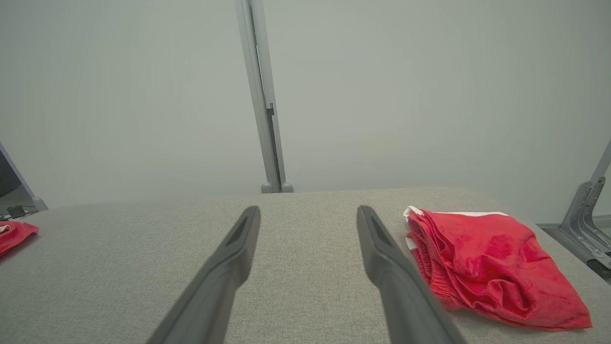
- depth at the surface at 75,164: 861 millimeters.
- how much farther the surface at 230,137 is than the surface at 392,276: 717 millimeters.
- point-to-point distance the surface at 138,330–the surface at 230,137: 627 millimeters.
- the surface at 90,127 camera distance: 800 millimeters.
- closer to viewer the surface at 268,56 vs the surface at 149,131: The surface at 268,56.
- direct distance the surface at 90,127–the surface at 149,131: 213 millimeters.
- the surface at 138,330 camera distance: 230 millimeters.
